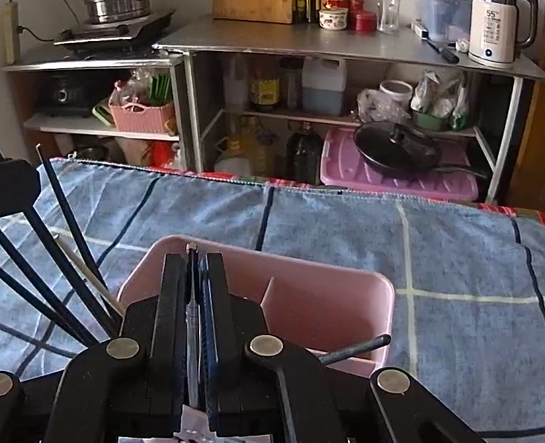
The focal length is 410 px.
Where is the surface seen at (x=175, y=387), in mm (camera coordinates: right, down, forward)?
(-18, 34, 76)

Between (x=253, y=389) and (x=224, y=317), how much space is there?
21 mm

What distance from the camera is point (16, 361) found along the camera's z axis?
309 mm

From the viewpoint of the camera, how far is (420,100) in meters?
1.354

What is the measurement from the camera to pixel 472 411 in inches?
11.47

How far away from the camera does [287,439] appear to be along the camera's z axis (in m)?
0.064

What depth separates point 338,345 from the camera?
0.259 meters

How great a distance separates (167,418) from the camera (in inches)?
2.75

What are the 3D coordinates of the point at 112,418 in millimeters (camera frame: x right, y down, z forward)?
(-28, 39, 67)

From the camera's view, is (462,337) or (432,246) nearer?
(462,337)

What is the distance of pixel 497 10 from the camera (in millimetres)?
877

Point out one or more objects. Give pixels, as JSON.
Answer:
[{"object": "thin silvery utensil", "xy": [193, 317]}]

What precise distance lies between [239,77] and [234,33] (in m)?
0.234

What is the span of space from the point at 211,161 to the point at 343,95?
1.827 feet

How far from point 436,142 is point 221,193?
100.2 centimetres

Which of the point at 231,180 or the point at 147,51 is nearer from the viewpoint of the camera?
the point at 231,180

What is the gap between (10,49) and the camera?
3.833 ft

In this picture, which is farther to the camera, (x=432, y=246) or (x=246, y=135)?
(x=246, y=135)
